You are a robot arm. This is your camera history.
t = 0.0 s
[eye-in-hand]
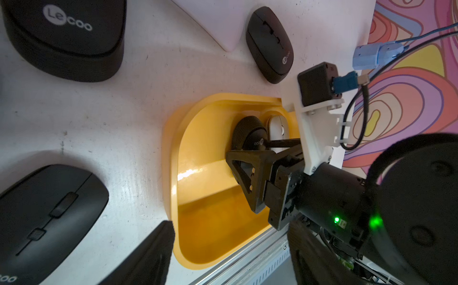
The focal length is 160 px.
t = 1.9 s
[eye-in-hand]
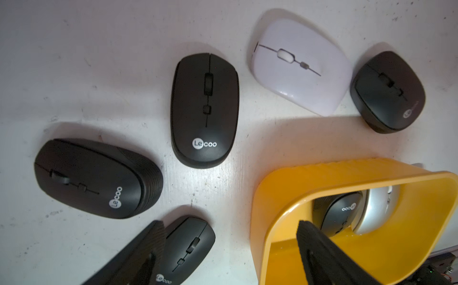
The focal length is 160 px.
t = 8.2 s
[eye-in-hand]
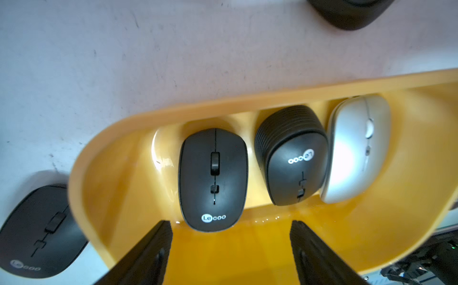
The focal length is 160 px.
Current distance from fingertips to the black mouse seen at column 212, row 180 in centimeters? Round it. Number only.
4
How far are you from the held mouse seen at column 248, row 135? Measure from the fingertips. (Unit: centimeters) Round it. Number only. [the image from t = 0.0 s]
13
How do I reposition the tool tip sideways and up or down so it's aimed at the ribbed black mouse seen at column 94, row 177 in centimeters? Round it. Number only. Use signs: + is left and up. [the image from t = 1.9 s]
(11, 1)
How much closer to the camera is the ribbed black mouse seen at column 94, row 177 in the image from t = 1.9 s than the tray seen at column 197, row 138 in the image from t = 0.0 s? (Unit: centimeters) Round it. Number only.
7
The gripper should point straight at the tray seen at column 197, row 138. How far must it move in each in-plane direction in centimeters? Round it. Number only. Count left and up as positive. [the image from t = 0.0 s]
(4, 0)
